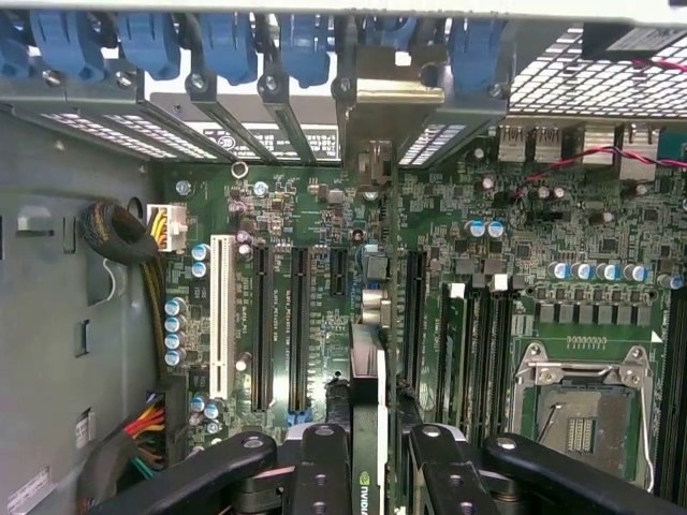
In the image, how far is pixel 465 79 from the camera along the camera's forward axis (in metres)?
0.108

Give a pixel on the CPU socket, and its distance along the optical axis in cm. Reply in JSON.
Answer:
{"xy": [580, 414], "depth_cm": 23.0}

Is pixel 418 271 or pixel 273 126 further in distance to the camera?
pixel 418 271

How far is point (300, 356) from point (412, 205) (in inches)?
4.00

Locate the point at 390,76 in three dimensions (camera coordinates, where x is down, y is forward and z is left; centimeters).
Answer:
(-5.0, 11.3, -1.3)

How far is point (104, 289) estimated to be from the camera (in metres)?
0.184

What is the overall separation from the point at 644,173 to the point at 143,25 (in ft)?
0.690

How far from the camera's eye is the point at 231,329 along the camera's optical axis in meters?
0.224

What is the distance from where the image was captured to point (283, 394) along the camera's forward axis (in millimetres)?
232

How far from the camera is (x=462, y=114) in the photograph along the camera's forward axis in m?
0.118

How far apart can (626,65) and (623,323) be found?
14.3 centimetres

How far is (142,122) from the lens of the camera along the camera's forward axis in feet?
0.458

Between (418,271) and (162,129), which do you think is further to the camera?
(418,271)

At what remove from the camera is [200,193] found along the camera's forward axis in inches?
8.83

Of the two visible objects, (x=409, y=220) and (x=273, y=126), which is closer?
(x=273, y=126)

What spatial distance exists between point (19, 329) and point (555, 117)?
0.226 metres

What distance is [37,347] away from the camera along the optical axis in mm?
147

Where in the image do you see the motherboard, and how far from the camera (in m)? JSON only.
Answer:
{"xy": [601, 236], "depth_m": 0.224}

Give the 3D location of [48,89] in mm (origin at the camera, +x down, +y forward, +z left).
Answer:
(-48, 115, 81)

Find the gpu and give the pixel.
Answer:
[367, 365]
